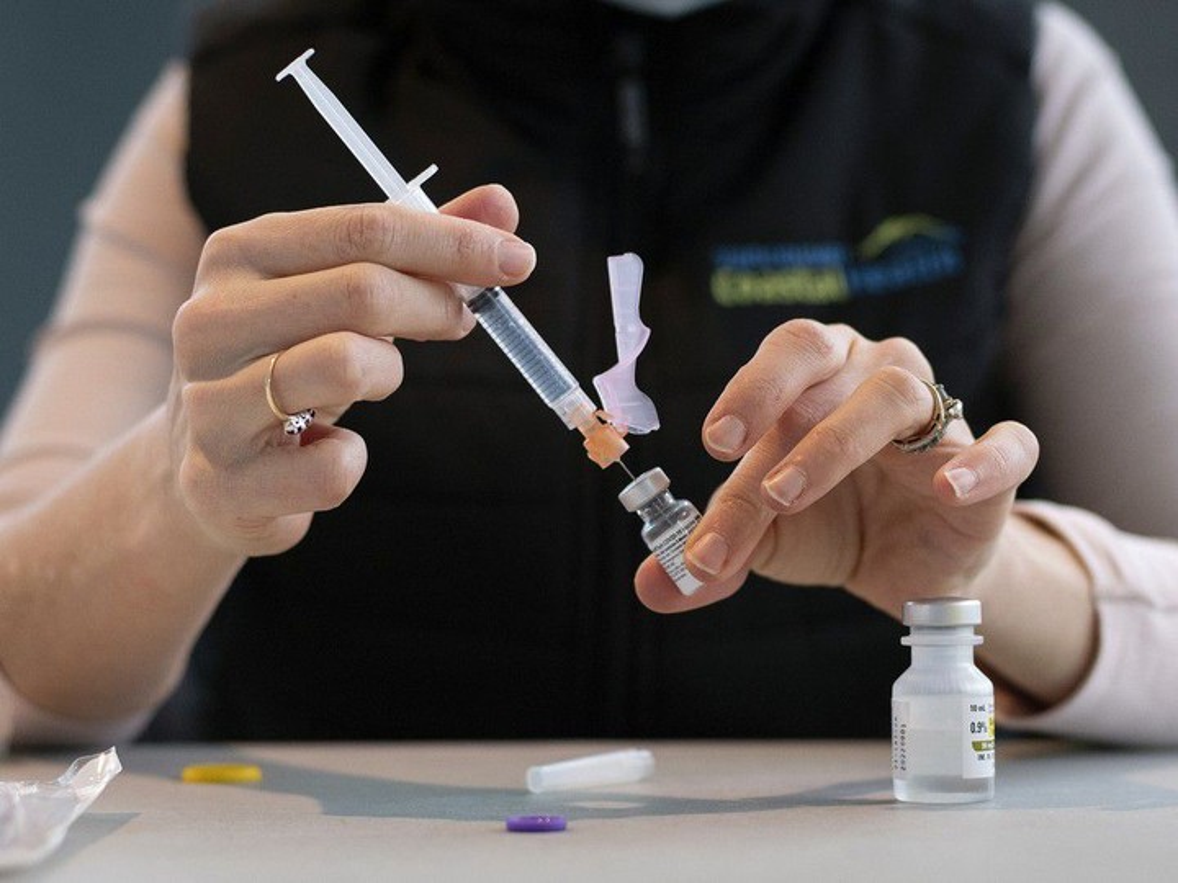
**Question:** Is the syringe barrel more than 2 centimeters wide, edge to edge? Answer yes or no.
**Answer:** No

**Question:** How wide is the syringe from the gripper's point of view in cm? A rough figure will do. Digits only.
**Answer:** 1

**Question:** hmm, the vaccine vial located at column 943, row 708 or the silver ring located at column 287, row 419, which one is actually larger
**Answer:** vaccine vial

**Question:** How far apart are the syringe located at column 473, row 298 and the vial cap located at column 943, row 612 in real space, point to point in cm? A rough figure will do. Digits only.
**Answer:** 15

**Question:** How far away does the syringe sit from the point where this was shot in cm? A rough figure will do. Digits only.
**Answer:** 59

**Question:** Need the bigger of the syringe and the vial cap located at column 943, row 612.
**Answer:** syringe

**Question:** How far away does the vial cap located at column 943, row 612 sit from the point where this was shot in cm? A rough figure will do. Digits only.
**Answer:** 56

